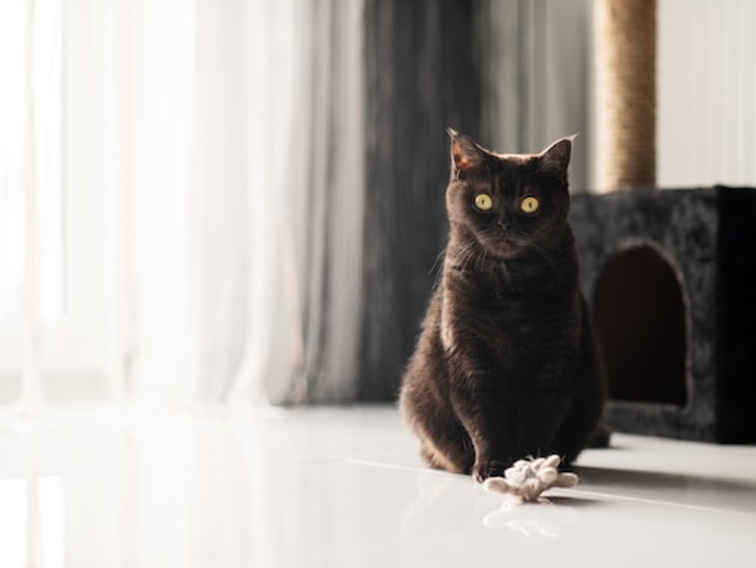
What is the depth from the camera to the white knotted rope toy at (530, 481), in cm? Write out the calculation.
Opposite edges: (485, 489), (561, 458)
Physical size parallel to the image plane ≈ 10.0 cm
Size in pixels = √((561 − 485)² + (489 − 458)²) = 82 px
Focal length ≈ 1220 px
Depth = focal length × physical size / size in pixels = 1220 × 10.0 / 82 = 148.8 cm
